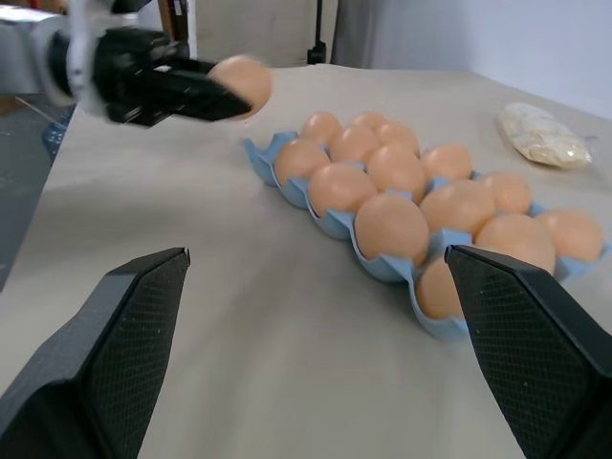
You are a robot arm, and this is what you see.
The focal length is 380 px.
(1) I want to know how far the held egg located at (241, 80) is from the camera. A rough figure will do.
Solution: 25 cm
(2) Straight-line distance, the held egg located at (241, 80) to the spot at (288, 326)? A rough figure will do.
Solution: 16 cm
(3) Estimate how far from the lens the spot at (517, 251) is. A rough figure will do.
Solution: 20 cm
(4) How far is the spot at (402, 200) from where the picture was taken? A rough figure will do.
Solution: 21 cm
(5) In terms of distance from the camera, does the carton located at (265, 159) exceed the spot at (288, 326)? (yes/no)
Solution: yes
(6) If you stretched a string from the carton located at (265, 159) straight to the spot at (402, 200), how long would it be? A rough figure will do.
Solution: 12 cm
